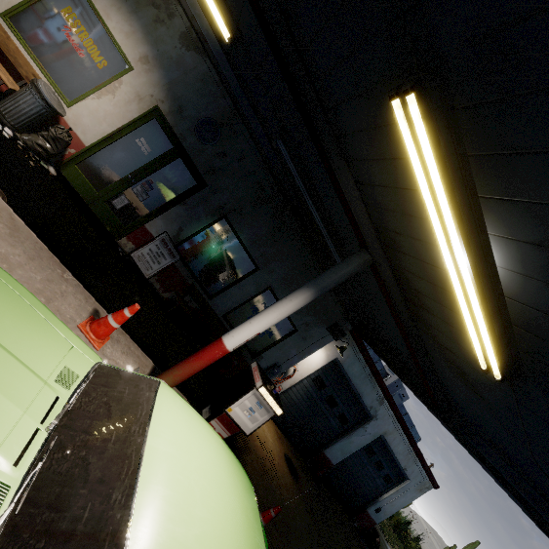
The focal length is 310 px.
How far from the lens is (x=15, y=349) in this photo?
2.06 meters

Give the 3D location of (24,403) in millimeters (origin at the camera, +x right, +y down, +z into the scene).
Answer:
(-1493, 769, 1884)

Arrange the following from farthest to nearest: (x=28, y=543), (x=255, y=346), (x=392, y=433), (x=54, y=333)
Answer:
(x=392, y=433)
(x=255, y=346)
(x=54, y=333)
(x=28, y=543)

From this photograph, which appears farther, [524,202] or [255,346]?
[255,346]

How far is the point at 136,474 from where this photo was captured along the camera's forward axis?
1853 mm

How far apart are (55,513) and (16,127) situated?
694 centimetres

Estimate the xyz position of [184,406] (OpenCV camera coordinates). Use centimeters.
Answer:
(-78, 114, 273)

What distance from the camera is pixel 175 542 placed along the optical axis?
5.69 feet

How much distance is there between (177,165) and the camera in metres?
7.28

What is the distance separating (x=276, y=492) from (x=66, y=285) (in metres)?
6.86

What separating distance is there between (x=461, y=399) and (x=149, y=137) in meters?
8.05

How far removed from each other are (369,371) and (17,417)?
1136cm

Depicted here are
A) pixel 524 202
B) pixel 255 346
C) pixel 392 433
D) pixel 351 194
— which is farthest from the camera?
pixel 392 433

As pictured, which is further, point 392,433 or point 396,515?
point 396,515

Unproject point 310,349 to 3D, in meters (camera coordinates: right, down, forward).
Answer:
(1.11, 2.31, 9.64)

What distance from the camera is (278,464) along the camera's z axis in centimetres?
919

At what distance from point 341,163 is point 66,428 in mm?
3870

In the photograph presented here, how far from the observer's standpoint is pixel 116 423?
214cm

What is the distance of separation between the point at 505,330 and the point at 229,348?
131 inches

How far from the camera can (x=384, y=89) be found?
8.52 ft

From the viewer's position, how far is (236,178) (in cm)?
757

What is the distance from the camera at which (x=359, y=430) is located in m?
12.5

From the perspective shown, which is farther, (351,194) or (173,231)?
(173,231)
